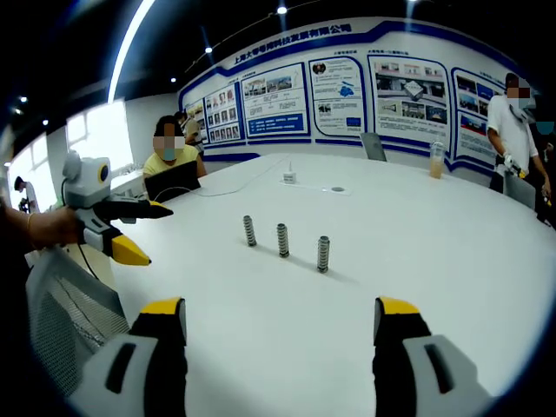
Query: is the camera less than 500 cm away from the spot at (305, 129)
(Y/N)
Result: Y
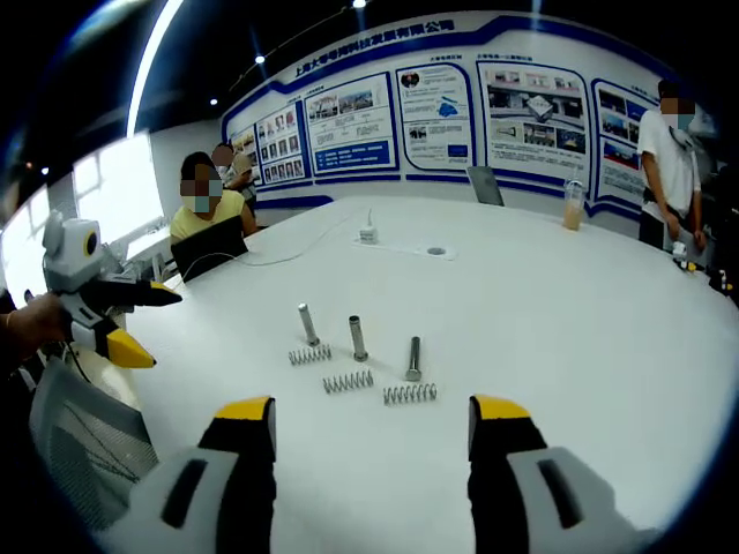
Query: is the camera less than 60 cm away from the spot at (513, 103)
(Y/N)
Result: N
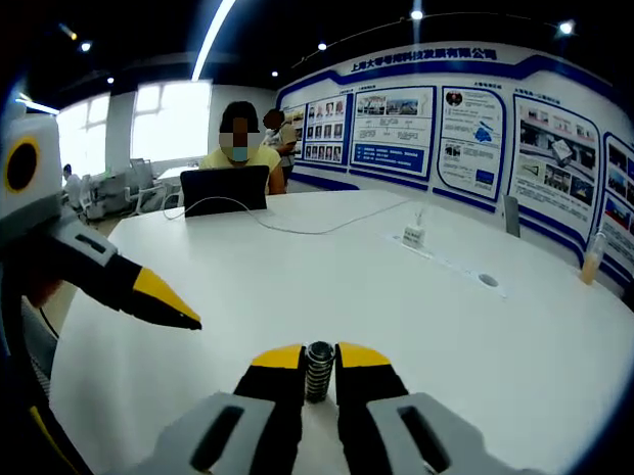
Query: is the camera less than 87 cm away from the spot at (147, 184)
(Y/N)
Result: N
